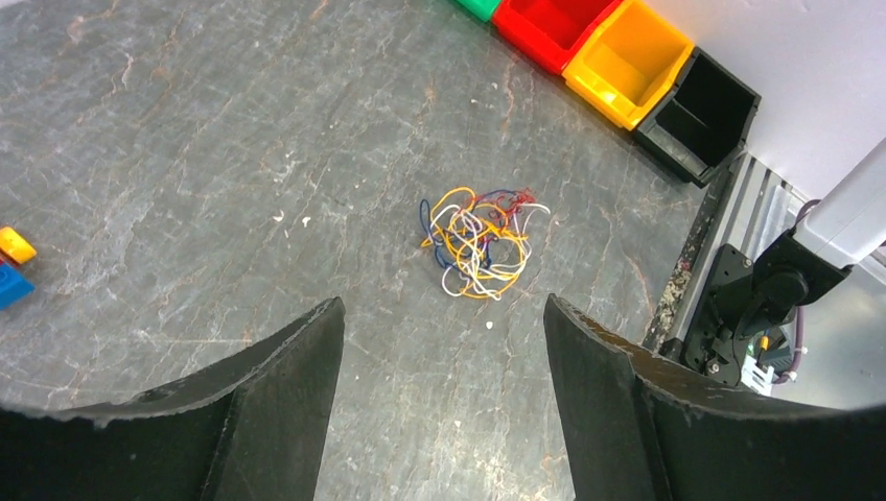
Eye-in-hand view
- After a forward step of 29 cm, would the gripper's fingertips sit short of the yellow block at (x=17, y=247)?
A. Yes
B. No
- B
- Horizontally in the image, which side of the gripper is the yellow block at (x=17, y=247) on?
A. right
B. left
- B
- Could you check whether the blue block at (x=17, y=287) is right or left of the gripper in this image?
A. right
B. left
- B
